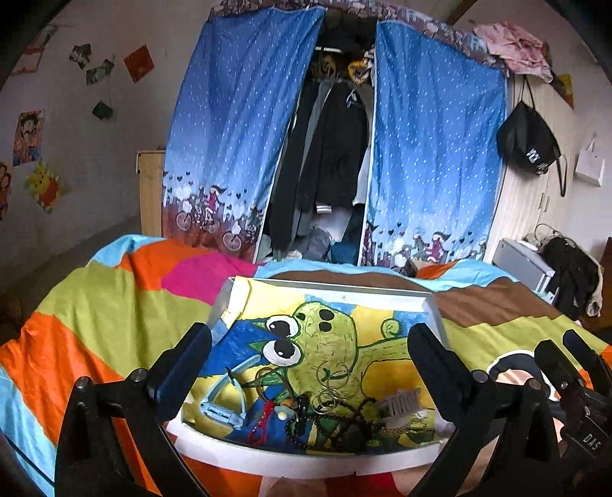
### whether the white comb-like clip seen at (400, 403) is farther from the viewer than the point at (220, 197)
No.

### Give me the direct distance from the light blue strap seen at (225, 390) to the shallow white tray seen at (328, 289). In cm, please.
22.3 cm.

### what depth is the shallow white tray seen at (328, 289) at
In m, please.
0.380 m.

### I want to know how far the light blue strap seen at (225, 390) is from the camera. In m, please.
0.260 m.

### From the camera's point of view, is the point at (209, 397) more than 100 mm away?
Yes.

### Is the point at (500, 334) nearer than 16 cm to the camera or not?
No.

